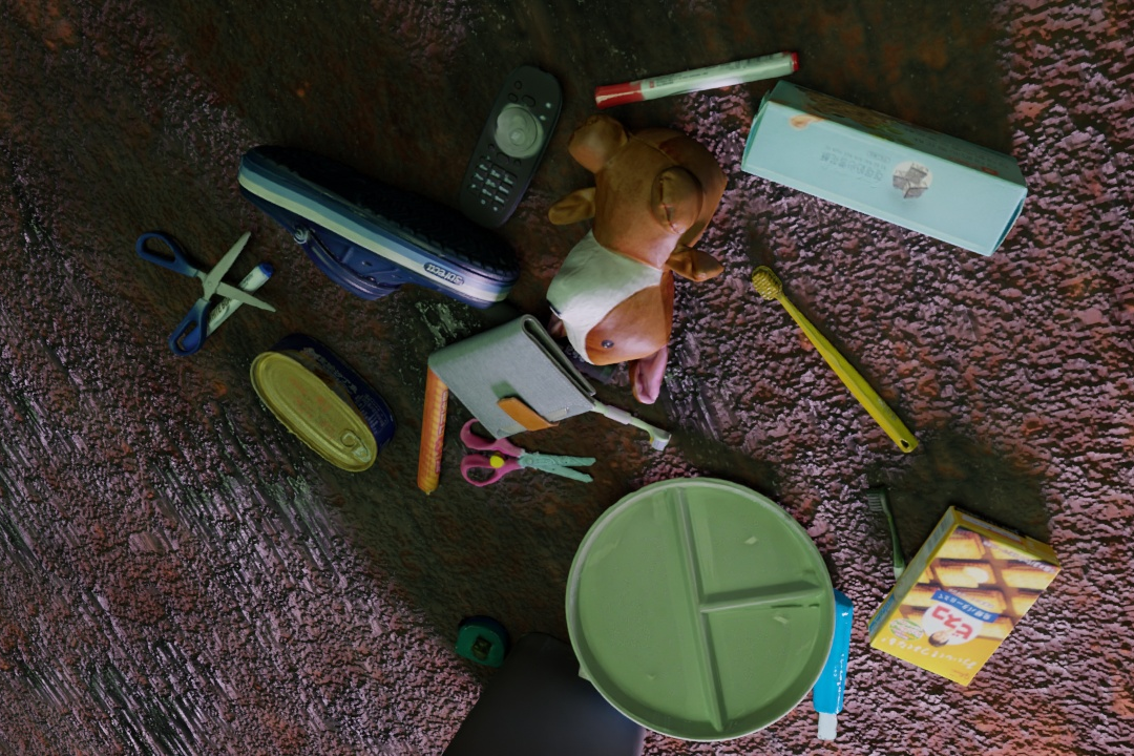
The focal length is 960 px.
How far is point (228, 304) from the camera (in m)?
0.928
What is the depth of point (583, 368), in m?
0.814
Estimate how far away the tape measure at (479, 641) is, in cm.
101.7
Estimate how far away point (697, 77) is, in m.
0.680
